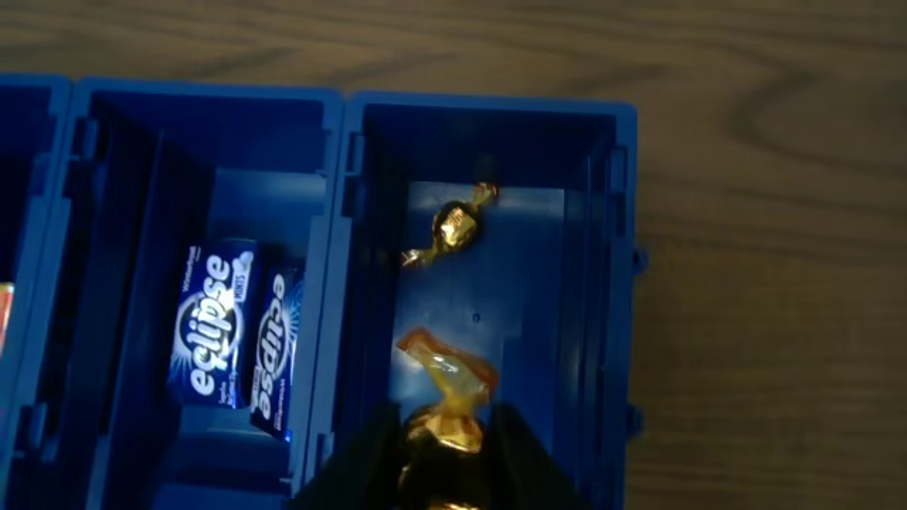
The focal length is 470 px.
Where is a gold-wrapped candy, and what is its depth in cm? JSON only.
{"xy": [458, 218], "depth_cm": 22.5}
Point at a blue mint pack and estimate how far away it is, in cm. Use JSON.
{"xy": [218, 292], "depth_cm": 21.1}
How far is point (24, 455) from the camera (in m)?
0.152
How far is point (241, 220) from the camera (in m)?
0.239
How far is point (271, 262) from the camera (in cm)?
23.1
